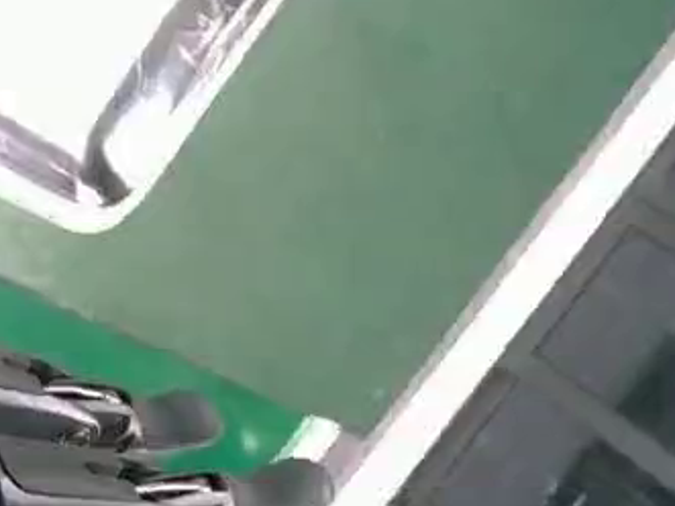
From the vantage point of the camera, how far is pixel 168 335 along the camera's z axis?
1.457ft

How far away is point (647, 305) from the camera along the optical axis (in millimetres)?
2541

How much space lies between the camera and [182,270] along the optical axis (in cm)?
42.9

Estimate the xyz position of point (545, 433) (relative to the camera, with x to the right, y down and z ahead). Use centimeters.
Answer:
(59.0, 51.7, 253.3)

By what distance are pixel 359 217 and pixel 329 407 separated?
0.518 ft

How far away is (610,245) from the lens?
8.608ft

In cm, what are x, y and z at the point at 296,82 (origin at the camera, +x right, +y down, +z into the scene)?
(-2.0, -8.1, 42.3)

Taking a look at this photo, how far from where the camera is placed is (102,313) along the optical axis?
40.4 centimetres

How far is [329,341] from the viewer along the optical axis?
562mm

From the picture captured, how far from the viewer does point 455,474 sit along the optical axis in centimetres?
258.3

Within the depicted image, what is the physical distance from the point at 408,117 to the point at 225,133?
13.2 centimetres

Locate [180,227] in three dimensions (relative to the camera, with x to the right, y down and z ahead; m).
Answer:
(-0.074, -0.012, 0.413)

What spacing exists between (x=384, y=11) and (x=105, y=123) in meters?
0.223

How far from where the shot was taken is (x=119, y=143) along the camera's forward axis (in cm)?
25.6

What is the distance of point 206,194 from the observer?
0.415 meters
